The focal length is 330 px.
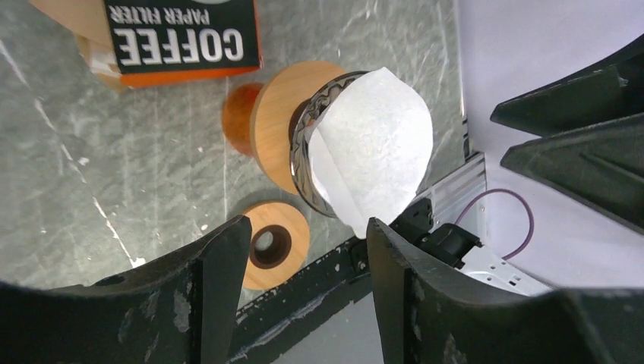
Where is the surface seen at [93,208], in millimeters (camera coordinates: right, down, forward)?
(-232, 25, 330)

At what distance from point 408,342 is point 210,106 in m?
0.351

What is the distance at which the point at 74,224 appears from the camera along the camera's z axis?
0.324m

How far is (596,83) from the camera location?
19.7 cm

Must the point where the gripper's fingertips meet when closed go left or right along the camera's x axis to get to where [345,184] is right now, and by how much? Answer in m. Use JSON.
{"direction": "right", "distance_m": 0.022}

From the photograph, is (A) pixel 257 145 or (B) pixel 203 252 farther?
(A) pixel 257 145

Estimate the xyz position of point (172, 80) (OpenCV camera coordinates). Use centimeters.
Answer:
(-14.2, -9.9, 31.1)

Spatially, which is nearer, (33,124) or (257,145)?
(257,145)

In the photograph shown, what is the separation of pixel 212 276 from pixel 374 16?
0.475m

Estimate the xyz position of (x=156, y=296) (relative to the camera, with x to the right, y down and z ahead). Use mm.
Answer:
(-33, 23, 65)

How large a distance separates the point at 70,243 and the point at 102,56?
187 mm

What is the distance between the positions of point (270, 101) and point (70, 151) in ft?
0.681

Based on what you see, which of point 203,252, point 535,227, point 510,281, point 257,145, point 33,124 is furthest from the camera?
point 535,227

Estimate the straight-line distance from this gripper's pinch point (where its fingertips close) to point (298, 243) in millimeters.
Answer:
310

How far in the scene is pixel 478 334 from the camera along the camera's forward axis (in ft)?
0.165

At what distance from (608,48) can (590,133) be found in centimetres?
45.1

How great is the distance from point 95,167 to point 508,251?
823mm

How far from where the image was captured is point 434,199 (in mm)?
641

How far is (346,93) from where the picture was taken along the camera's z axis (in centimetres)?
19.5

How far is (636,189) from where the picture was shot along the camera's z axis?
0.164 meters

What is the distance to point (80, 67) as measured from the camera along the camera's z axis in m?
0.300

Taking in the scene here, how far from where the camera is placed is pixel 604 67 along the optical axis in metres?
0.193

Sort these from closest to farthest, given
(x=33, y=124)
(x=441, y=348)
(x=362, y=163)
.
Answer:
(x=441, y=348) < (x=362, y=163) < (x=33, y=124)

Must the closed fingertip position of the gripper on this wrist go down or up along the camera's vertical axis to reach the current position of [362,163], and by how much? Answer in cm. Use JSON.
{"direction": "up", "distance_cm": 3.1}

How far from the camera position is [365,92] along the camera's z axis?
0.200m

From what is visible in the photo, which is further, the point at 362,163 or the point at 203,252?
the point at 362,163

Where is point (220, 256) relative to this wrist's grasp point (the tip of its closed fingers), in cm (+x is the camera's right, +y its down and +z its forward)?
(-2.6, 0.6, -4.3)
